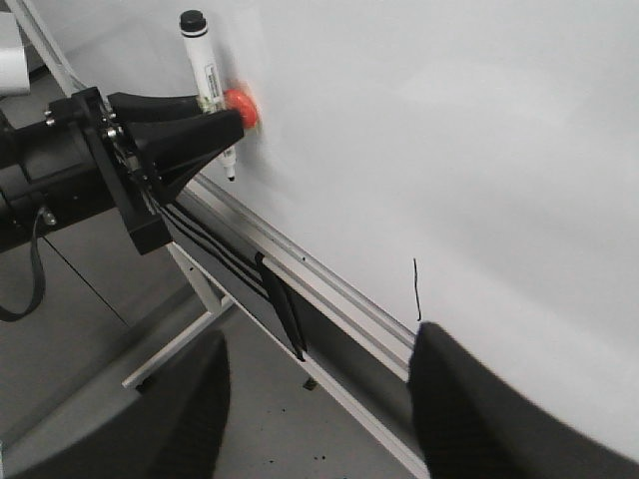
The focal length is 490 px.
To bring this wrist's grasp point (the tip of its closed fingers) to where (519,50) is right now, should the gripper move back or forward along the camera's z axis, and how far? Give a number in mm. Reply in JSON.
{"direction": "forward", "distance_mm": 46}

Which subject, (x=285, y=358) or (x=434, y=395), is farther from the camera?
(x=285, y=358)

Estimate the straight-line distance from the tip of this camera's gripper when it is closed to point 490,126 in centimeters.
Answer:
12.2

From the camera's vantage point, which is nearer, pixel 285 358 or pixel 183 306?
pixel 285 358

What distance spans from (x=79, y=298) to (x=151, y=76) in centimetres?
87.5

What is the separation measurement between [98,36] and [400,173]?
39.1 centimetres

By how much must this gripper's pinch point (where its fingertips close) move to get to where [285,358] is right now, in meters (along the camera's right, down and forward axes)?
(-0.105, 0.318, 1.202)

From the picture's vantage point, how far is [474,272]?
0.854 ft

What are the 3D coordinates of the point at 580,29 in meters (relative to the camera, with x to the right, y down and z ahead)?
(0.076, -0.059, 0.146)

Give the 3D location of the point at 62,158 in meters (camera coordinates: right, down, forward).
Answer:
(-0.141, -0.038, 0.267)

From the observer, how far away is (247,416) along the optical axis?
1239 millimetres

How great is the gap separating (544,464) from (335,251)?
323 millimetres

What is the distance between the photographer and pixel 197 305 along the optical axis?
4.692 ft

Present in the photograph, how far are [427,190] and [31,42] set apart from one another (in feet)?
2.209

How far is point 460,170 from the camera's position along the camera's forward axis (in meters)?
0.218

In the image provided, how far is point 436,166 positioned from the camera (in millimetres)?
228

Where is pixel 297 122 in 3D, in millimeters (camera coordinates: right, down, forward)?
(-16, -65, 297)

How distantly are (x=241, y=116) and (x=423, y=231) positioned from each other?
13.6 centimetres

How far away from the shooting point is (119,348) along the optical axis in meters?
1.337

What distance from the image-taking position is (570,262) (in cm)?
20.5

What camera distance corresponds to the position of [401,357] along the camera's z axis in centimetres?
42.1

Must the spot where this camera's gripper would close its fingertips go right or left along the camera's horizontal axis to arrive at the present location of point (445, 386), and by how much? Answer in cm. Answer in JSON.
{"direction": "right", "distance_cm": 2.1}

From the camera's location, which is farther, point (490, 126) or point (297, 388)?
point (297, 388)

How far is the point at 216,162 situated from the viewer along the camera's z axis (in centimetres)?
45.9

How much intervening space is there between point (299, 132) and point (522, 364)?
7.52 inches

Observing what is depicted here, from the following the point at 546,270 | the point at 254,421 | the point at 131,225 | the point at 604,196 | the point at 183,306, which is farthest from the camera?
the point at 183,306

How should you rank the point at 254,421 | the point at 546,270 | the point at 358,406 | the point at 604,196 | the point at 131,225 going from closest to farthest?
the point at 604,196, the point at 546,270, the point at 131,225, the point at 358,406, the point at 254,421
